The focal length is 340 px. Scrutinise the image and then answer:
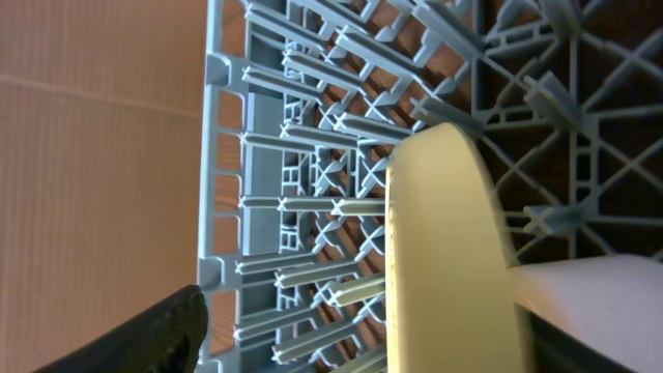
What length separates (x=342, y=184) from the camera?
307mm

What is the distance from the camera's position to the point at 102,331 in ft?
1.36

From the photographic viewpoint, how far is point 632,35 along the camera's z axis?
0.17m

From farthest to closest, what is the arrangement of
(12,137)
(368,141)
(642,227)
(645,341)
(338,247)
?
(12,137)
(338,247)
(368,141)
(642,227)
(645,341)

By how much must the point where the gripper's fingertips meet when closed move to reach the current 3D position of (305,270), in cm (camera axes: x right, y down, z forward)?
(-2.1, 3.1, 16.3)

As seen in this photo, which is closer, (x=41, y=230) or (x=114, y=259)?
(x=41, y=230)

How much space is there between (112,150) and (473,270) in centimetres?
45.6

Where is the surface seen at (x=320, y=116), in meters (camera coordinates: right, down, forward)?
(-0.013, -0.070, 0.336)

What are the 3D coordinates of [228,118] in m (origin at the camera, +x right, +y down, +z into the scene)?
(-0.102, -0.066, 0.326)

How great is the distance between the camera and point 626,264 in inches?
5.06

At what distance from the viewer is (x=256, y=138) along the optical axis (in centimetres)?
28.4

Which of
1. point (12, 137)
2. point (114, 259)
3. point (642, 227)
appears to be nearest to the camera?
point (642, 227)

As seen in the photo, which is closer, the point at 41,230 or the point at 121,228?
the point at 41,230

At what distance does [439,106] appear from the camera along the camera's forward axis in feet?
0.57

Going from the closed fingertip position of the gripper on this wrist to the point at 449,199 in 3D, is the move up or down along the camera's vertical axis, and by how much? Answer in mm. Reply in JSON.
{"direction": "up", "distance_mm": 30}

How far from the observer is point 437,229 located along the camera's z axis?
0.10 m

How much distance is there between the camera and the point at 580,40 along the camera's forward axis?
0.19 meters

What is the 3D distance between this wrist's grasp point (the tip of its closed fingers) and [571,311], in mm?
82

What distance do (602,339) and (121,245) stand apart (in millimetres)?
478

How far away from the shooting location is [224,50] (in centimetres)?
32.8

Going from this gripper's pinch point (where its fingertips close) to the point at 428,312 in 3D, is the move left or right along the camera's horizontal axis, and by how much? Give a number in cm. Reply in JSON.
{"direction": "right", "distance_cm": 2.5}

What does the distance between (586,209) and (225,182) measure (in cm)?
28.2

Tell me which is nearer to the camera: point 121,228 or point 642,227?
point 642,227

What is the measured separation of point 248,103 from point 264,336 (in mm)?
240

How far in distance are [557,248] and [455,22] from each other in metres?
0.14

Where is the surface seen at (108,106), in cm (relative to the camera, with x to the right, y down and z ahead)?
(-27.6, -9.9, 40.8)

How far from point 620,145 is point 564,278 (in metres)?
0.10
